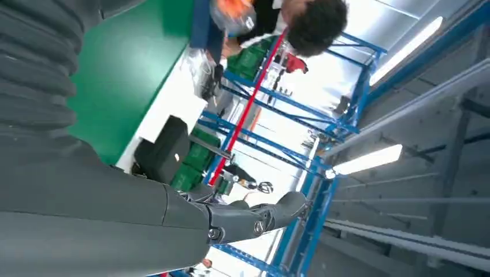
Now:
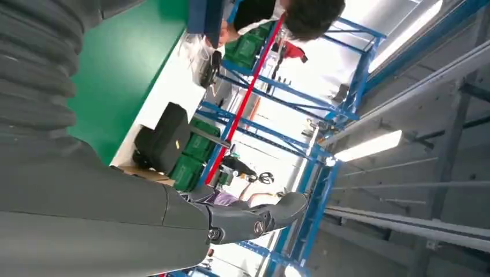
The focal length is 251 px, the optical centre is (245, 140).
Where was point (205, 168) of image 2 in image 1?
[204, 178]
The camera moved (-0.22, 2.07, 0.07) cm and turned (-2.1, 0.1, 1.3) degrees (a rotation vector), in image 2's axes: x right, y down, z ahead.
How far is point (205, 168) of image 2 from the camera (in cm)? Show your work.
Same point in image 1: (204, 178)
Lens distortion: small
Corrected for the turn = (204, 178) rotated by (2.1, -0.1, -1.3) degrees = (205, 170)
Parallax in y = 170 - 168 = 2 px, too small to triangulate
Depth by eye: about 259.8 cm
